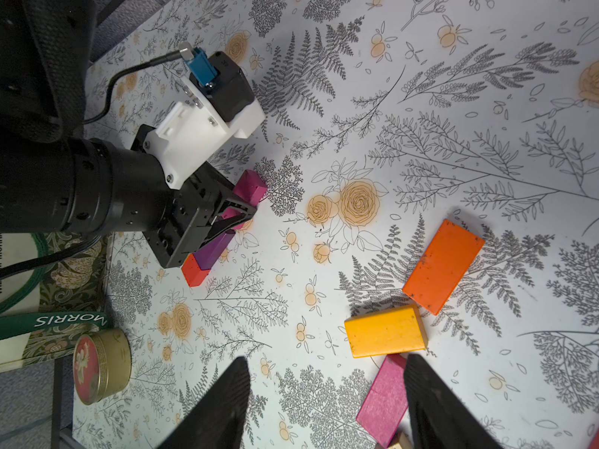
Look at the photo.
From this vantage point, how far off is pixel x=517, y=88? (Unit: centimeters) 16.2 centimeters
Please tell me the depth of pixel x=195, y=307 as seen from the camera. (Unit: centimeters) 34.8 centimeters
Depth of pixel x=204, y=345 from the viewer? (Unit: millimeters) 334 millimeters
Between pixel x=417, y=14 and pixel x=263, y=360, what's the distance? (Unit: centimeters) 34.1 centimeters
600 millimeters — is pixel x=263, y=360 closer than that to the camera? yes
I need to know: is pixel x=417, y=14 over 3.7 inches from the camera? yes
